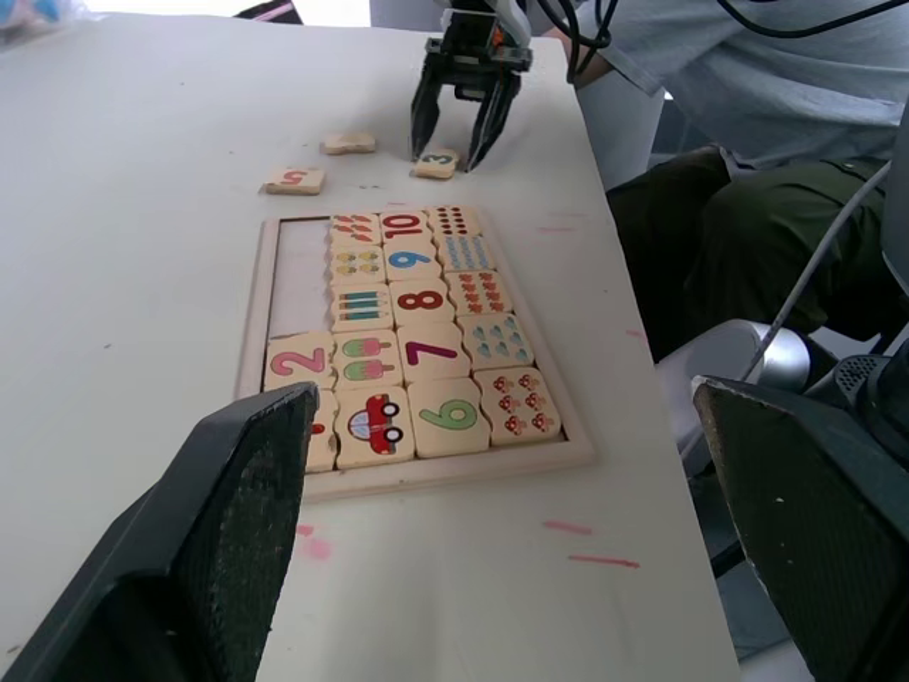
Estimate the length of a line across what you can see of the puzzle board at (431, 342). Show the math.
True size ≈ 13.2 cm
Edges: (240, 367), (539, 329)
Apparent size = √((539 − 240)² + (367 − 329)²) = 301 px
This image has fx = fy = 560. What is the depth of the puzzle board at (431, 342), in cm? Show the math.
Distance = focal length × true size ÷ apparent size = 560 × 13.2 ÷ 301 = 24.6 cm
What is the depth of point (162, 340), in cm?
24.6
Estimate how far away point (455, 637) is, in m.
0.16
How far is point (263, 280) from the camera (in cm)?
28.0
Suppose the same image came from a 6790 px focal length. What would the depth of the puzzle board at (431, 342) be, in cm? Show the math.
Distance = focal length × true size ÷ apparent size = 6790 × 13.2 ÷ 301 = 297.8 cm
